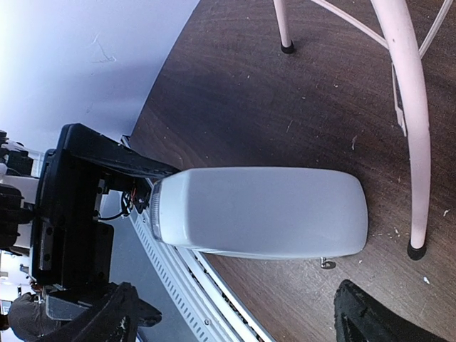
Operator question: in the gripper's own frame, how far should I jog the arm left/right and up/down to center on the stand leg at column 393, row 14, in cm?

Go 5.9 cm to the right and 11.5 cm up.

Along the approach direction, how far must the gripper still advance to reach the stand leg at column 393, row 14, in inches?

0.8 in in the pointing direction.

